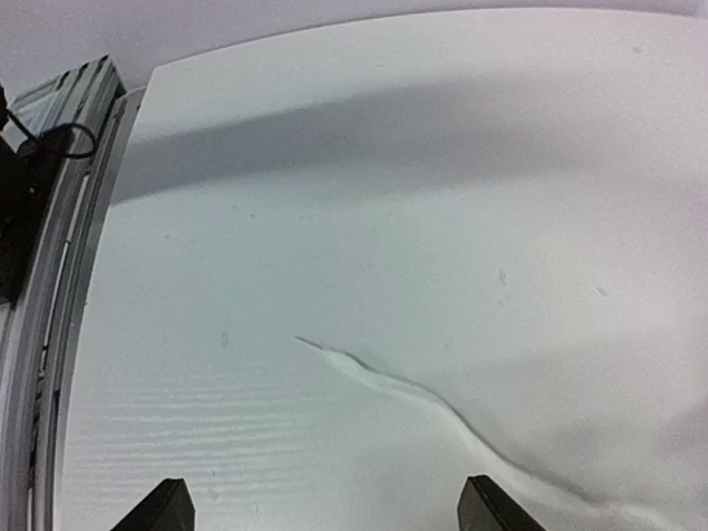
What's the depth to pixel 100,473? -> 20.7 cm
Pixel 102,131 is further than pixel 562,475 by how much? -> 20.3 cm
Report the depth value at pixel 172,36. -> 40.7 cm
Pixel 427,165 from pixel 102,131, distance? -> 32.3 cm
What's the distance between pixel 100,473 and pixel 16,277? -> 16.8 cm
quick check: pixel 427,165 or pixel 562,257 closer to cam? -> Pixel 562,257
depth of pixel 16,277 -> 26.8 cm
